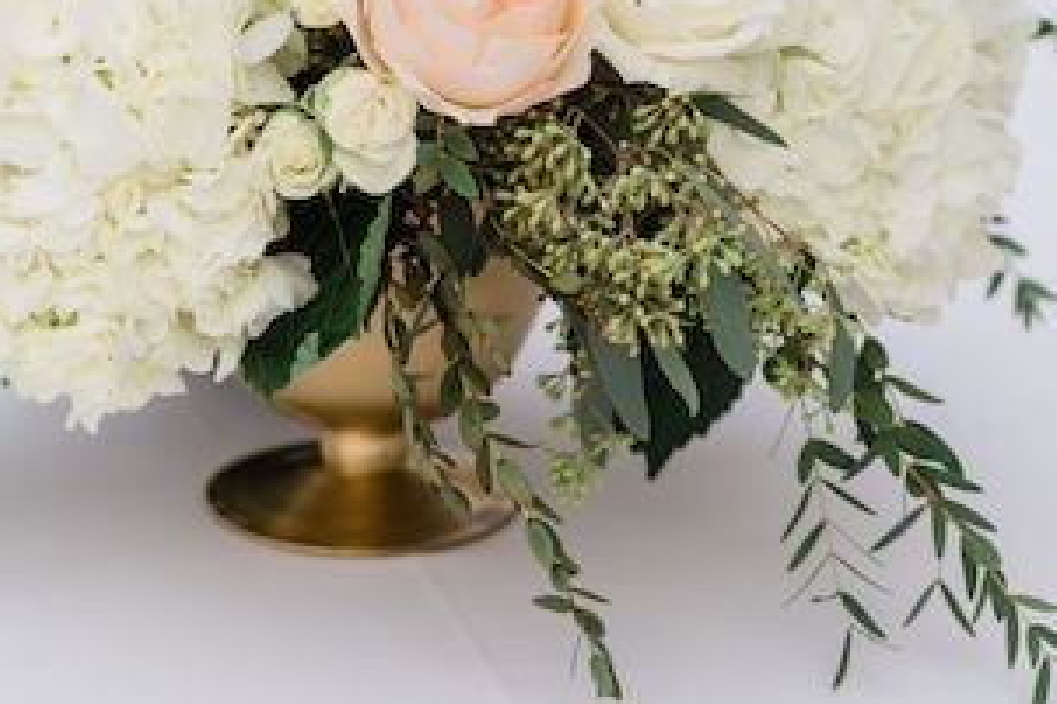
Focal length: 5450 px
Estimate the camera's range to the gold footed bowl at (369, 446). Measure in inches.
75.1 inches.
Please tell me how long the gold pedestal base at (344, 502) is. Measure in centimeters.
It measures roughly 10.5 centimeters.
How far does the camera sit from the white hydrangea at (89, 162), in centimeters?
It's roughly 174.5 centimeters from the lens.
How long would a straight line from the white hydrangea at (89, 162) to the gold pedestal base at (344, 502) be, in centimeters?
Looks like 22.8 centimeters.
